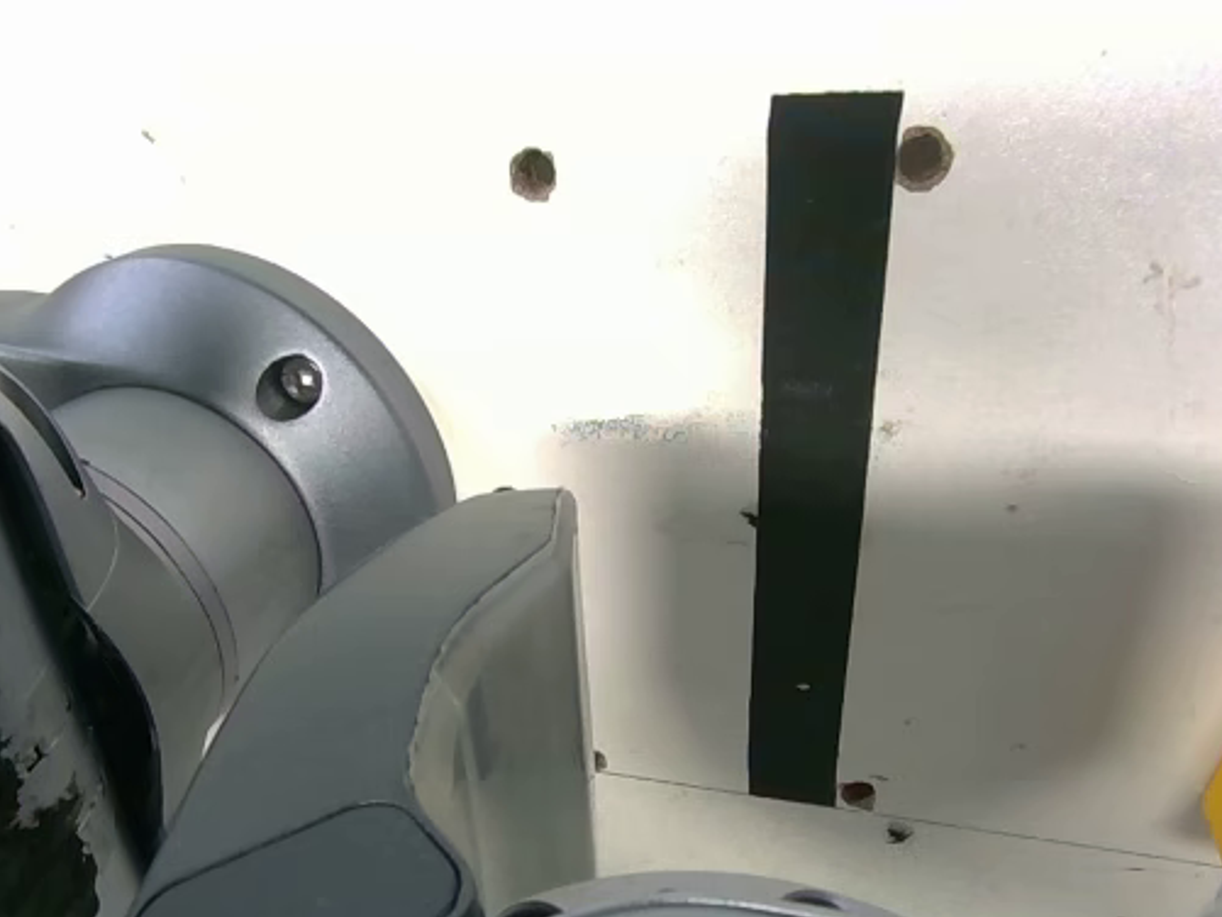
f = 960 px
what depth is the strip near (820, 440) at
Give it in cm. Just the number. 17.7
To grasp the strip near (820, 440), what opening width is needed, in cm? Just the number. 2.0
